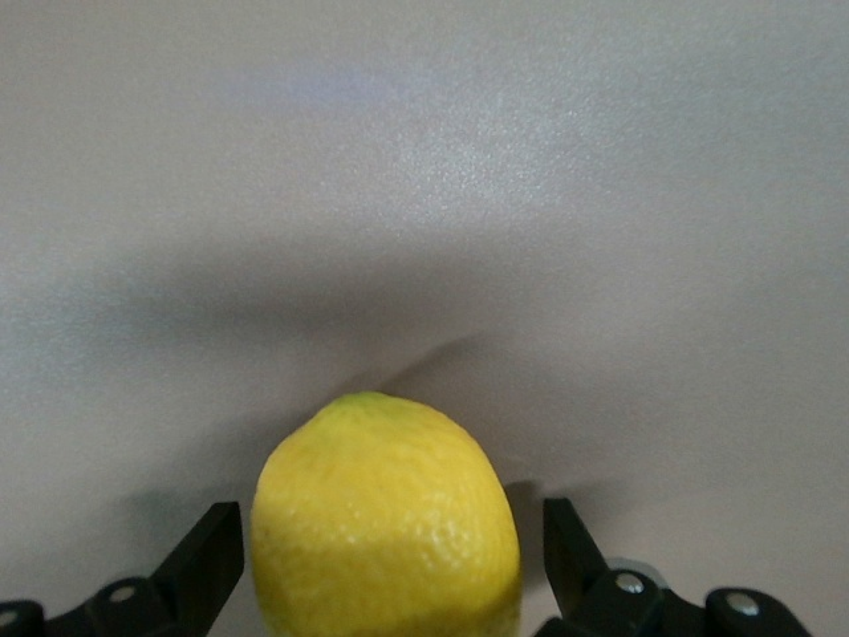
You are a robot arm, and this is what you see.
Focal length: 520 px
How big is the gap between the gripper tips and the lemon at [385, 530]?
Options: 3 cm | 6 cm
6 cm
